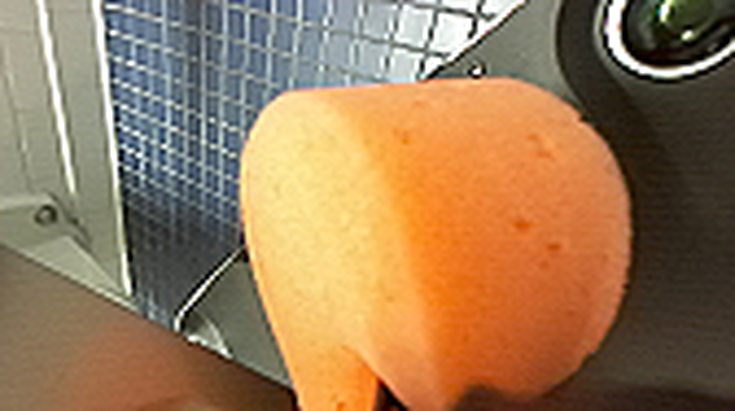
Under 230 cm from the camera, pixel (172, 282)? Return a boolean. True
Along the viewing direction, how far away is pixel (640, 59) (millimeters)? 176 mm.
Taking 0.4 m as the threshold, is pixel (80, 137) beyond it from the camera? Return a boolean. True
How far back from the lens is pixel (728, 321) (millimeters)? 189 mm.
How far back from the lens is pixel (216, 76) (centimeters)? 70.3 cm.
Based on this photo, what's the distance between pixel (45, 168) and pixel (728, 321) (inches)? 44.5 in.
